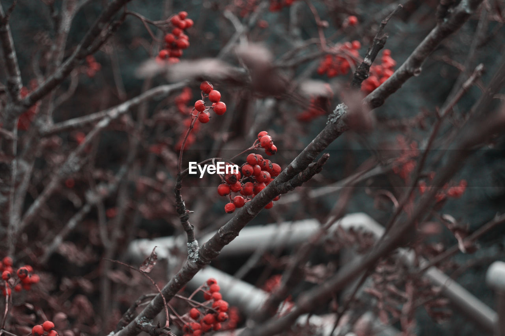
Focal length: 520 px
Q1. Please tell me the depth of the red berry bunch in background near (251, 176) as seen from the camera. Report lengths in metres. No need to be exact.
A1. The camera is separated from the red berry bunch in background near (251, 176) by 0.41 metres.

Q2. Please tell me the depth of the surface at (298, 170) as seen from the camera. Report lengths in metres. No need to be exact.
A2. The camera is separated from the surface at (298, 170) by 0.38 metres.

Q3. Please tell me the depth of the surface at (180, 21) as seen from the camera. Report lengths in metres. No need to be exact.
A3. The camera is separated from the surface at (180, 21) by 0.59 metres.

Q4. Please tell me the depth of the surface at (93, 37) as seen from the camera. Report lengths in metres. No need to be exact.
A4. The camera is separated from the surface at (93, 37) by 0.61 metres.

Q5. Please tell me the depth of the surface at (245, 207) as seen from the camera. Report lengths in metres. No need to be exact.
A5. The camera is separated from the surface at (245, 207) by 0.39 metres.

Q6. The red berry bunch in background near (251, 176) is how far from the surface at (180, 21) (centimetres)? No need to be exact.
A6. The straight-line distance between the surface at (180, 21) and the red berry bunch in background near (251, 176) is 26 centimetres.

